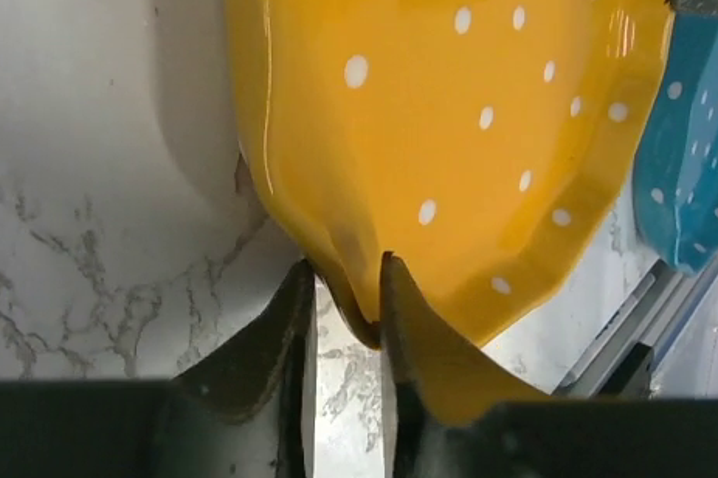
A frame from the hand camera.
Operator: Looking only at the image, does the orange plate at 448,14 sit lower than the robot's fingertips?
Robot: No.
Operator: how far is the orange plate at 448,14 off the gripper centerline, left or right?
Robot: 2.6 cm to the right.
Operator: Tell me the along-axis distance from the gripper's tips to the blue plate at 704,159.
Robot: 18.3 cm.
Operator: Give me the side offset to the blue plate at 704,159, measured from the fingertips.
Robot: 22.4 cm to the right.
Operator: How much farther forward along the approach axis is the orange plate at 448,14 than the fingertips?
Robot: 5.7 cm.
